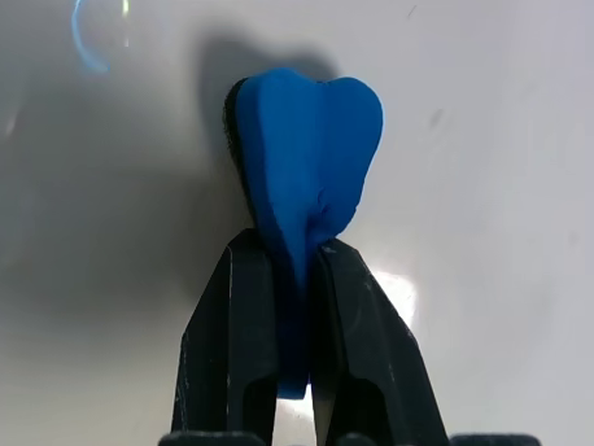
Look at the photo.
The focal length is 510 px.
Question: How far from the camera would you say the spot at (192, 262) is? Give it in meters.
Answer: roughly 0.131 m

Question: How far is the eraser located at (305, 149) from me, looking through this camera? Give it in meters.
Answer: roughly 0.113 m

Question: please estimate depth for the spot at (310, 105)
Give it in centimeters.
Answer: roughly 11.2 cm

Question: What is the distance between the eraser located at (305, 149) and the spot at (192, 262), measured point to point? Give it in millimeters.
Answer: roughly 43 mm

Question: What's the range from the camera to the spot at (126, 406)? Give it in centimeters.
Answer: roughly 13.3 cm

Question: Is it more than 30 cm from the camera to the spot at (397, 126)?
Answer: no

